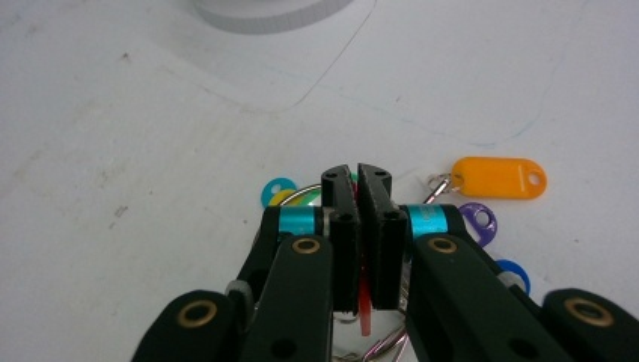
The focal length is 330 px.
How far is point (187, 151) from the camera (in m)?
0.214
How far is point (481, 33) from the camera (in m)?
0.219
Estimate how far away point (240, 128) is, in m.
0.215
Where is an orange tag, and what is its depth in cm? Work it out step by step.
Pixel: (484, 177)
Endpoints: (451, 175), (546, 179)
Apparent size = √((546 − 451)² + (179 − 175)²) = 95 px
Actual size ≈ 4.7 cm
Distance from the camera = focal length × actual size ÷ apparent size = 330 × 4.7 ÷ 95 = 16.3 cm
